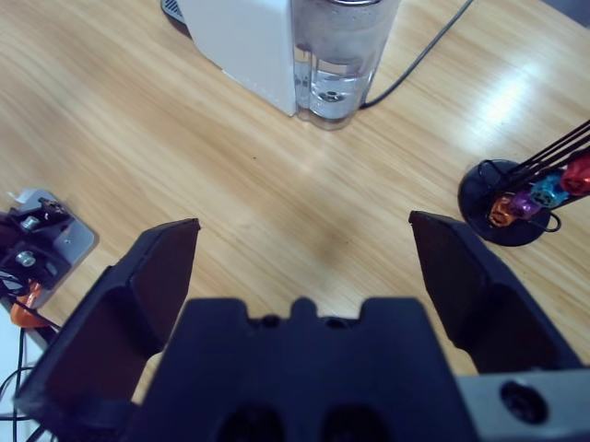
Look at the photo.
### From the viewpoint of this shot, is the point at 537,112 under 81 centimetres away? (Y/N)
Y

